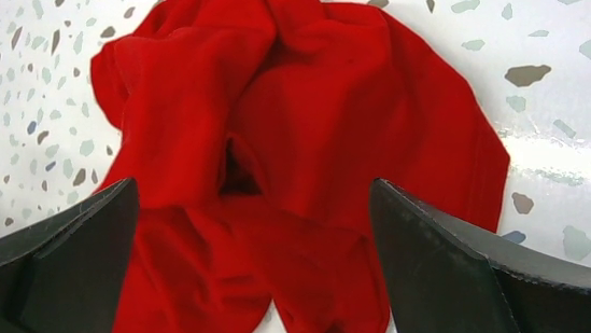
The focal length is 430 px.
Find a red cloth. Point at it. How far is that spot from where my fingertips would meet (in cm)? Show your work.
Where the fingertips would meet: pixel (252, 189), depth ≈ 14.9 cm
Red cloth: pixel (261, 101), depth ≈ 21.2 cm
Ahead = object depth − fingertip depth = 21.2 − 14.9 = 6.3 cm
Right of the fingertips ≈ 0.4 cm
Down from the fingertips ≈ -3.6 cm
Distance = √(ahead² + right² + down²) = √(6.3² + 0.4² + (-3.6)²) = 7.3 cm
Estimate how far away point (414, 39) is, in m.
0.226
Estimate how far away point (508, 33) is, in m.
0.221
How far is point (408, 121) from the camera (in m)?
0.216
